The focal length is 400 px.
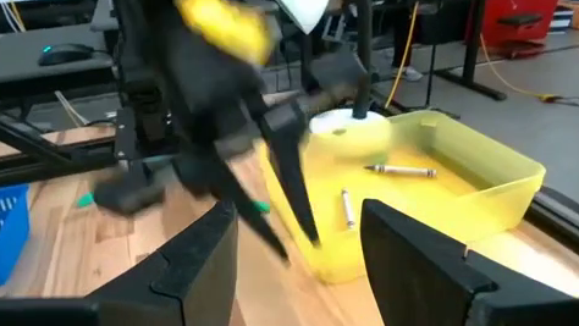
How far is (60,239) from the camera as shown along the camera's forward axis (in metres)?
0.443

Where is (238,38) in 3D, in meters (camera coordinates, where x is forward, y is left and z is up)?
(0.200, 0.026, 0.064)

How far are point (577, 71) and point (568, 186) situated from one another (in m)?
1.958

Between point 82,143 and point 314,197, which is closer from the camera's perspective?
point 314,197

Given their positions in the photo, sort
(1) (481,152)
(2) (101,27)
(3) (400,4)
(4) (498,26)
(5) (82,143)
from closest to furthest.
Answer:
(1) (481,152) → (5) (82,143) → (2) (101,27) → (3) (400,4) → (4) (498,26)

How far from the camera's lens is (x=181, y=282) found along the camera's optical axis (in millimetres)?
61

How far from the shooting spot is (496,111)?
275.1 cm

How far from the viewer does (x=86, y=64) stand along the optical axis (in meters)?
0.892

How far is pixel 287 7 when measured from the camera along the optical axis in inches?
18.90

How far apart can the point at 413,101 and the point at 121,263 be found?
2.782 metres

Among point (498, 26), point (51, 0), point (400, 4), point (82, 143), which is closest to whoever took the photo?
point (82, 143)

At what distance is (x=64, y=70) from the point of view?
2.860 feet

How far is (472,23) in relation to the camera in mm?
3042

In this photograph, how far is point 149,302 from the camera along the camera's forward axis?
5.5cm

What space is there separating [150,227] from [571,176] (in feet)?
7.277

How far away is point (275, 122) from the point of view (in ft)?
0.796

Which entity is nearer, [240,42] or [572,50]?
[240,42]

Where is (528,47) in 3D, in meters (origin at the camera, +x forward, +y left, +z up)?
(3.763, -2.221, 1.085)

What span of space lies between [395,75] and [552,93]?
112.2 centimetres

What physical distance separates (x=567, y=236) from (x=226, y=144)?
369 millimetres

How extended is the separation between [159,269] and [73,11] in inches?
125.27

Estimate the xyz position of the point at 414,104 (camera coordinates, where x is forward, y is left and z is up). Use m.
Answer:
(2.874, -0.890, 0.421)

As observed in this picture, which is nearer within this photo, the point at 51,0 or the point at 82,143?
the point at 82,143
